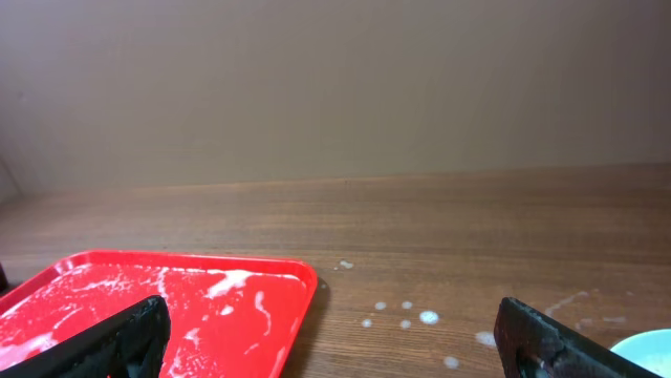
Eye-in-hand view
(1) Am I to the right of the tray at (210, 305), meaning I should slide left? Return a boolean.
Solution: True
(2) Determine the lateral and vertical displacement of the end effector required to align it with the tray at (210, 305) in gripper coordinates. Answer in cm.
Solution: The gripper should go 13.7cm to the left and 20.4cm down.
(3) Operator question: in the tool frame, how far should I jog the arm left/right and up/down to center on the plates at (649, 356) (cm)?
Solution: Move 22.0cm to the right and 13.3cm down.
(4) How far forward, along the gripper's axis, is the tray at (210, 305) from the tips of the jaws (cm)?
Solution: 21.6cm or so.
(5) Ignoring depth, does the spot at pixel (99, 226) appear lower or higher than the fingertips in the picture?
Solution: The spot at pixel (99, 226) is higher in the picture.
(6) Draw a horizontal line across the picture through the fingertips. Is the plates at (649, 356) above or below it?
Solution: The plates at (649, 356) appears below the fingertips in the picture.
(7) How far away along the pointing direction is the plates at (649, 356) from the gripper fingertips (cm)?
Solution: Approximately 9.5cm.
